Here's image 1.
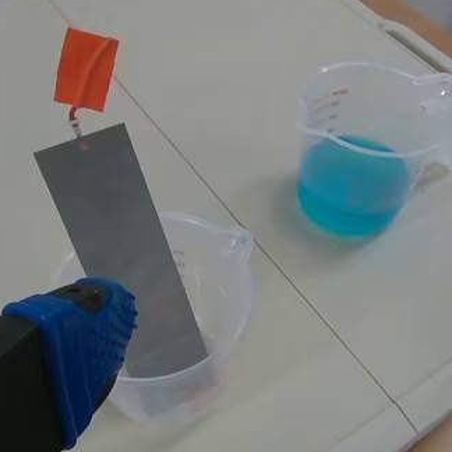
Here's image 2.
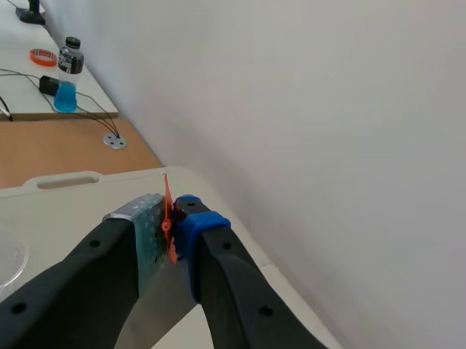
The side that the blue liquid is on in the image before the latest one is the right.
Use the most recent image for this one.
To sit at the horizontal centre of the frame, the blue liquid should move right.
